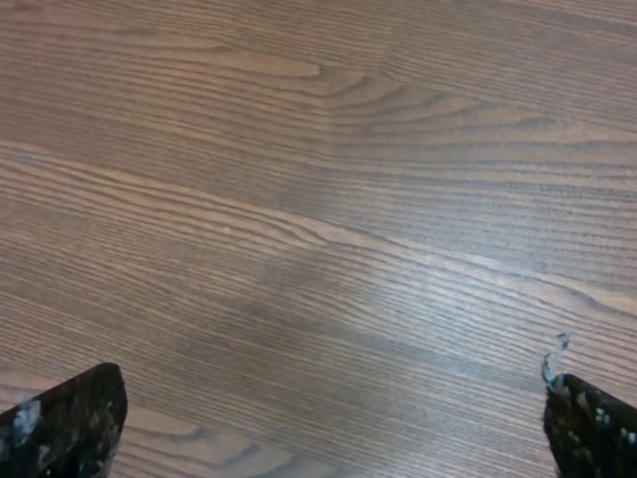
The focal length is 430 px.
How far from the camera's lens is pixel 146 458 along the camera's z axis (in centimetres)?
30.6

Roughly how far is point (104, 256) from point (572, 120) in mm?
372

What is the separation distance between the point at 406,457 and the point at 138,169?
29.1cm

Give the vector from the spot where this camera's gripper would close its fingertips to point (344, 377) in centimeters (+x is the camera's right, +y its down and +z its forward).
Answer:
(1.4, 6.3, 20.6)

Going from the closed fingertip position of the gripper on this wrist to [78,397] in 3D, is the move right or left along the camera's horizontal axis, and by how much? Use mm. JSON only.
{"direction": "left", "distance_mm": 48}

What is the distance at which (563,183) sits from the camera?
309 millimetres

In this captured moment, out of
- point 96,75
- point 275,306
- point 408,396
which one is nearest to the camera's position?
point 408,396

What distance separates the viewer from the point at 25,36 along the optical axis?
1.252ft

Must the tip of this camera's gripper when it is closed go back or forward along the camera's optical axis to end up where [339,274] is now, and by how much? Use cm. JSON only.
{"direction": "forward", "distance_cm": 21.9}

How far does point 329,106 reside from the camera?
33.9 cm

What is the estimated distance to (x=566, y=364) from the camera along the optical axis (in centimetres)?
28.6

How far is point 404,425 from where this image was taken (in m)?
0.291

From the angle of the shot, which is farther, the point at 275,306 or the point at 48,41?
the point at 48,41

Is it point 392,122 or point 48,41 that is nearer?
point 392,122

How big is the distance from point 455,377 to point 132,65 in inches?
13.90

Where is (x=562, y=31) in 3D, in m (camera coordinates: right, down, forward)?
(0.194, -0.166, 0.331)

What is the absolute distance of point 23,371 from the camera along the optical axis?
32.7cm

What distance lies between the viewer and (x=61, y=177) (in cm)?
35.2

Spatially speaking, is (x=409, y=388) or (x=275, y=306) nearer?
(x=409, y=388)

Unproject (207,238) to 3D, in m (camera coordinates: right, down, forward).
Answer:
(-0.083, -0.001, 0.330)

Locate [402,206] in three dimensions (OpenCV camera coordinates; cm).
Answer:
(6.3, -2.4, 31.8)

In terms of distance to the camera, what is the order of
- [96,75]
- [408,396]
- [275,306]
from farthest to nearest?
[96,75]
[275,306]
[408,396]

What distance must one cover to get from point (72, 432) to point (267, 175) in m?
0.268

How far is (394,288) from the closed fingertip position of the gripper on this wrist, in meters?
0.219

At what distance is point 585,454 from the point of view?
0.079m

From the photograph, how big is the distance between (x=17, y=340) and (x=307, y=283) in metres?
0.221
